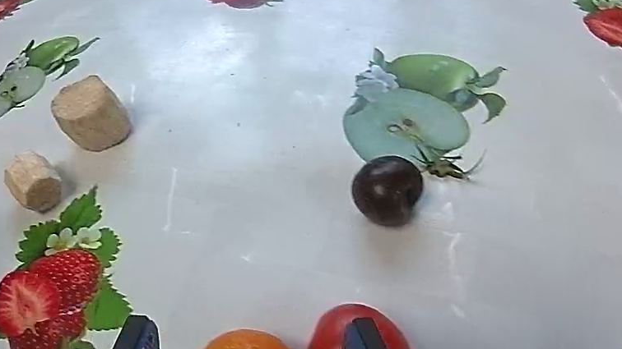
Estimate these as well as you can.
Question: Compared with 1 cm, is the dark purple round plum at (387, 187) wider?
(A) Yes (B) No
Answer: (A) Yes

Question: From the dark purple round plum at (387, 187) to the red tomato at (327, 339): what is the 3D move in camera-relative left/right, up/down and forward/back?
(A) 2.9 cm left, then 4.8 cm down, then 3.7 cm back (B) 2.9 cm left, then 4.8 cm up, then 3.7 cm back (C) 2.9 cm right, then 4.8 cm down, then 3.7 cm back (D) 2.9 cm right, then 4.8 cm up, then 3.7 cm back
Answer: (A) 2.9 cm left, then 4.8 cm down, then 3.7 cm back

